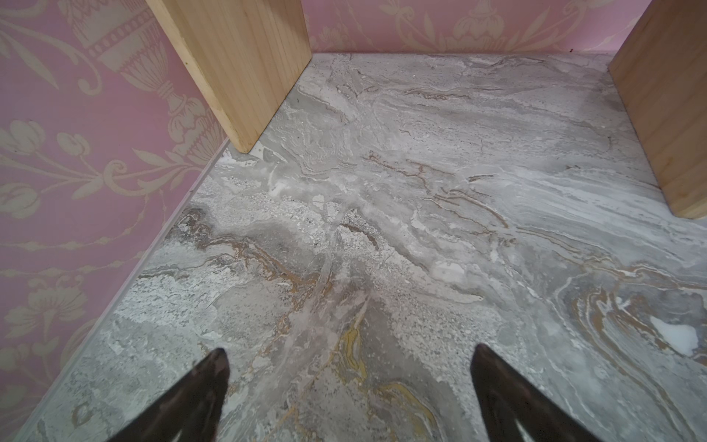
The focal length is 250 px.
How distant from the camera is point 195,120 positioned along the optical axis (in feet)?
1.057

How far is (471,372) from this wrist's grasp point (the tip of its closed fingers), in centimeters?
4.8

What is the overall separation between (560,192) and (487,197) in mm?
58

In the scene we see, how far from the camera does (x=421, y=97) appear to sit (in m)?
0.298

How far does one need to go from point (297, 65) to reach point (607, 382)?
41.3cm

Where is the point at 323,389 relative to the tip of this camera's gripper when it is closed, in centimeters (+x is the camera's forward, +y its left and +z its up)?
(5.8, 1.7, -4.9)

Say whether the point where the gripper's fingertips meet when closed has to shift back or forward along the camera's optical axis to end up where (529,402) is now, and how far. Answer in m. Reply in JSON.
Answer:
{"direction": "back", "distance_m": 0.028}

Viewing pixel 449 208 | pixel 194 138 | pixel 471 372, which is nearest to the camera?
pixel 471 372

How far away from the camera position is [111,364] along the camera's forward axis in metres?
0.177

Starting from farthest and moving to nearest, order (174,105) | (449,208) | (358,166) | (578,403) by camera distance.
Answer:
(174,105)
(358,166)
(449,208)
(578,403)

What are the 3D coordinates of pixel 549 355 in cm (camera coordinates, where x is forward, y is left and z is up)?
(14.9, -12.0, -7.8)

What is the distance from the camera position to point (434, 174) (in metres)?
0.234

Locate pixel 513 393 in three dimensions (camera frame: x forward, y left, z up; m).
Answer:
(0.072, -0.047, -0.048)

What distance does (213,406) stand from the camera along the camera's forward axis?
8.5 centimetres

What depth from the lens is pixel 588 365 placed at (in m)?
0.145

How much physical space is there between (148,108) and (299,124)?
0.518 ft

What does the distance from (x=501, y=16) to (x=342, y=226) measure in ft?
1.164

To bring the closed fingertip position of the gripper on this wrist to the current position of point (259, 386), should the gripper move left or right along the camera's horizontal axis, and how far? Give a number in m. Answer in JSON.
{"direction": "left", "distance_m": 0.059}

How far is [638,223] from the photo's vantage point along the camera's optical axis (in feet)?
0.609

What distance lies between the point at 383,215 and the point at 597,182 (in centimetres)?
18.1

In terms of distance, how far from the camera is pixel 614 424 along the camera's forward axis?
0.130 meters

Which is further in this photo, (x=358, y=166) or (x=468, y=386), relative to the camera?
(x=358, y=166)

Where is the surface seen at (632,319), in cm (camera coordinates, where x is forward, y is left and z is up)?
(15.4, -17.5, -6.0)

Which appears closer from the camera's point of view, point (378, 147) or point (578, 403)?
point (578, 403)

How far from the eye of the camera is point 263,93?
28.6cm

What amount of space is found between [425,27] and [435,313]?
14.97 inches
